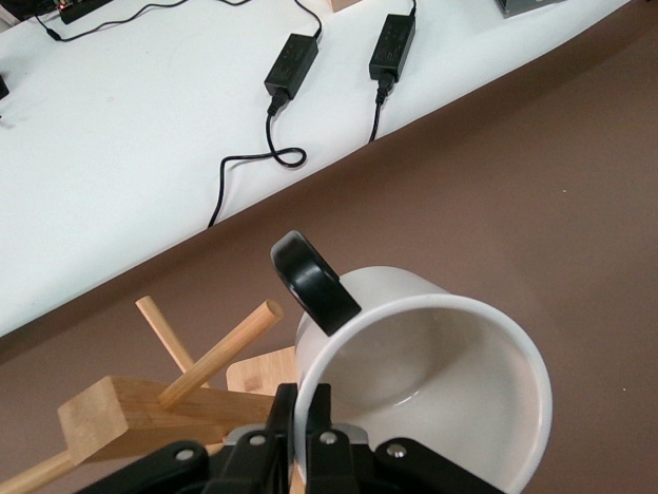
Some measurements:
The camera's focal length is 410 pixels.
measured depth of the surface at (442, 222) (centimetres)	52.4
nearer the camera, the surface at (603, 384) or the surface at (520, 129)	surface at (603, 384)
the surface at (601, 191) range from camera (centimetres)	49.7
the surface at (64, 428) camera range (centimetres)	16.4
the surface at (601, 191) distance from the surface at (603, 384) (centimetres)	23.1
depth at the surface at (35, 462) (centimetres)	51.4
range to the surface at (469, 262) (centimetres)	49.7
